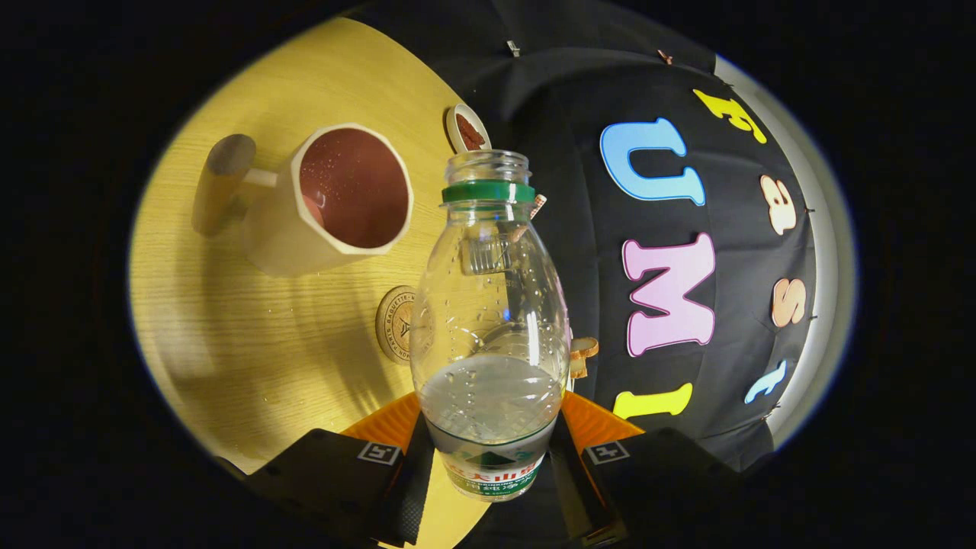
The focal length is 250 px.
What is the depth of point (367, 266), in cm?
23.3
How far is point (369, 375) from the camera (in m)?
0.198
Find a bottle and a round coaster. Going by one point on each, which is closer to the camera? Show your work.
Bottle: at (490, 321), depth ≈ 7.9 cm
Round coaster: at (396, 323), depth ≈ 24.1 cm
Depths: 7.9 < 24.1
Closer: bottle
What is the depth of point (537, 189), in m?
0.648
